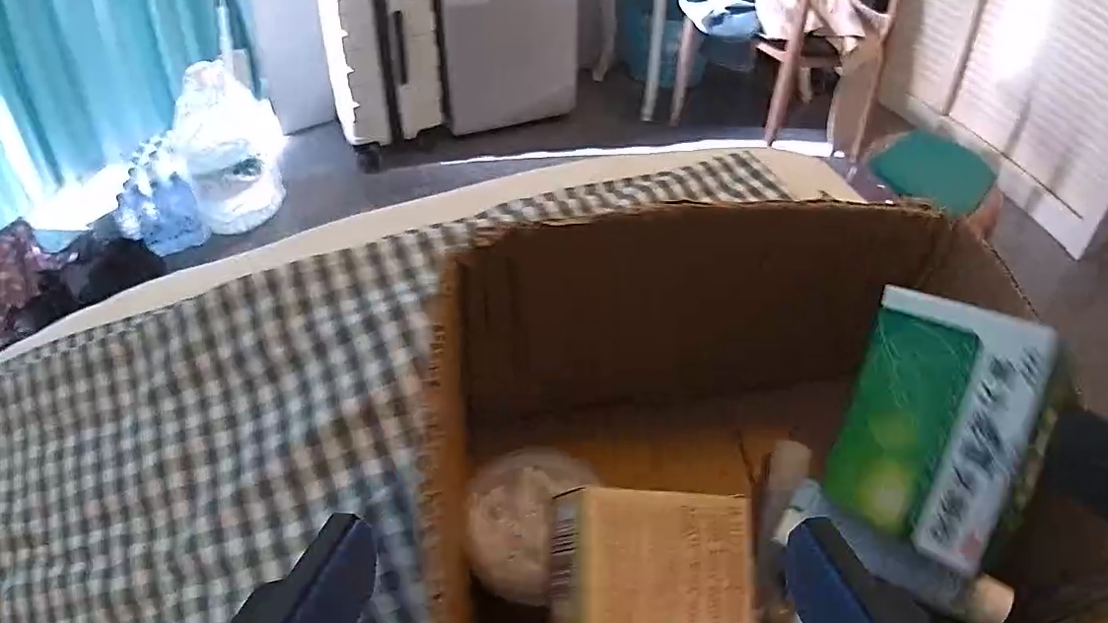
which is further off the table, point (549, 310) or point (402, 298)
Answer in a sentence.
Of point (549, 310) and point (402, 298), point (549, 310) is higher.
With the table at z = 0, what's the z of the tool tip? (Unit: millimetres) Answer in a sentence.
The fingertips are 189 mm off the table.
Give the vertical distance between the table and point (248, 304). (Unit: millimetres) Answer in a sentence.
Relative to the table, the height of point (248, 304) is 23 mm.
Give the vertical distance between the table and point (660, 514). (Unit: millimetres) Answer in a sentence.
Point (660, 514) is 118 mm above the table.
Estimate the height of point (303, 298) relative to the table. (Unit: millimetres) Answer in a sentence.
Relative to the table, the height of point (303, 298) is 20 mm.
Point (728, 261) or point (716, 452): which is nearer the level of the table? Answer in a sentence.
The one that's lower is point (716, 452).
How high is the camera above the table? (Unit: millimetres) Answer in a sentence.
The lens's height over the table is 315 mm.
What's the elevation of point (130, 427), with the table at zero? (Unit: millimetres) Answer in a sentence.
Relative to the table, the height of point (130, 427) is 0 mm.
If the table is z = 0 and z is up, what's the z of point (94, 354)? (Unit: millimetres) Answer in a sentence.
Point (94, 354) is 18 mm above the table.
